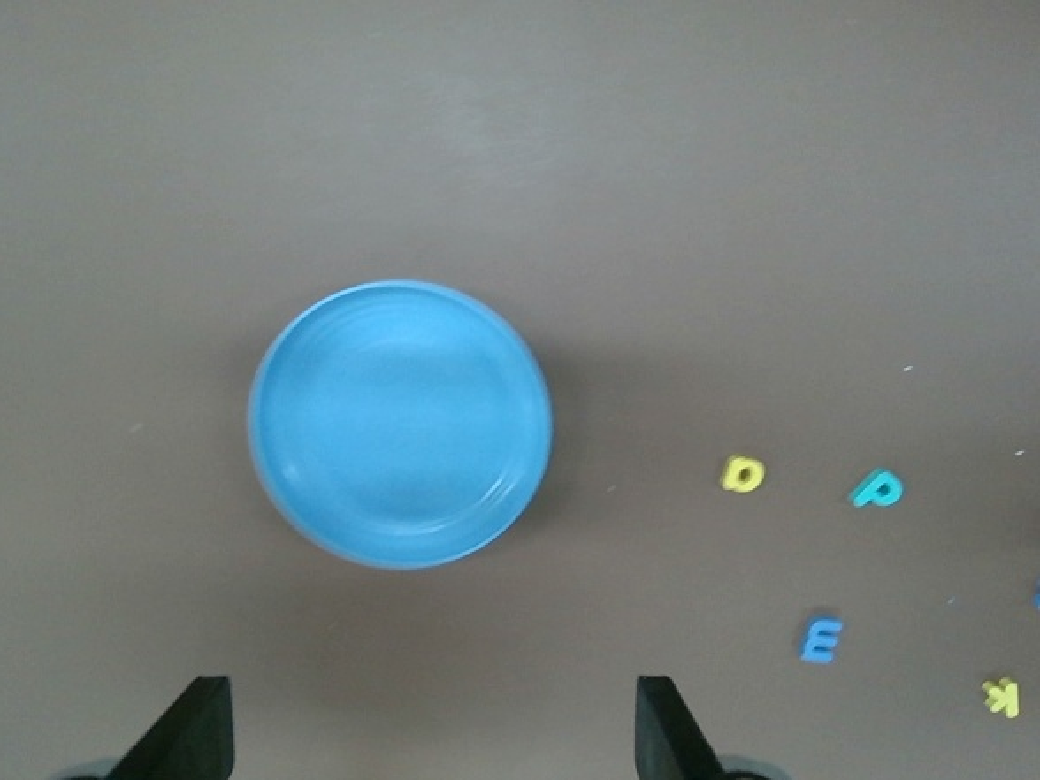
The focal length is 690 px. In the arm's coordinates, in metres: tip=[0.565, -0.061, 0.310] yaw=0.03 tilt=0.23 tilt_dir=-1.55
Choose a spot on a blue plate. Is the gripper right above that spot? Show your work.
Blue plate: at (400, 414)
Going straight down, the gripper lands at: (463, 380)
Gap right in the picture ≈ -0.044 m
Gap up in the picture ≈ -0.023 m
Picture right, in the arm's axes = (cos(yaw), sin(yaw)) = (cos(0.03), sin(0.03)) = (1.000, 0.030)
Picture up, in the arm's axes = (-sin(yaw), cos(yaw)) = (-0.030, 1.000)
Move = gap right × picture right + gap up × picture up = -0.044 × (1.000, 0.030) + (-0.023) × (-0.030, 1.000) = (-0.043, -0.024) m
Target = tip + move = (0.565, -0.061) + (-0.043, -0.024) = (0.522, -0.085) m
Distance to move = √((-0.043)² + (-0.024)²) = 0.049 m
Lined up (within 0.02 m)? 0.049 ≥ 0.02, so no
